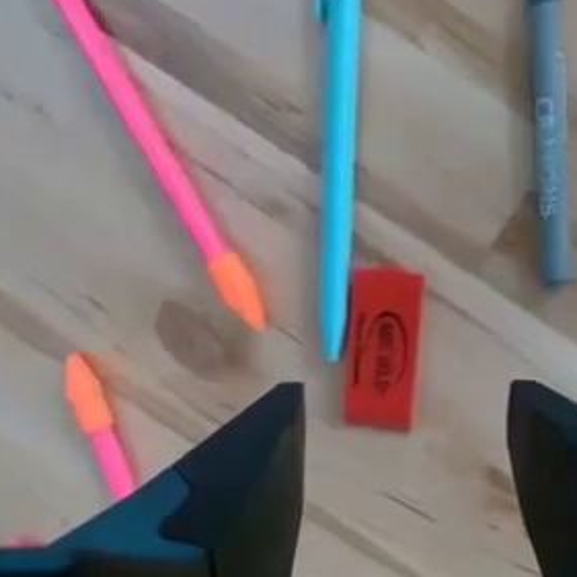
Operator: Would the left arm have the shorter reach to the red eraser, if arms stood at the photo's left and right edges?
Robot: no
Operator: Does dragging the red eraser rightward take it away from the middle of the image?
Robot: yes
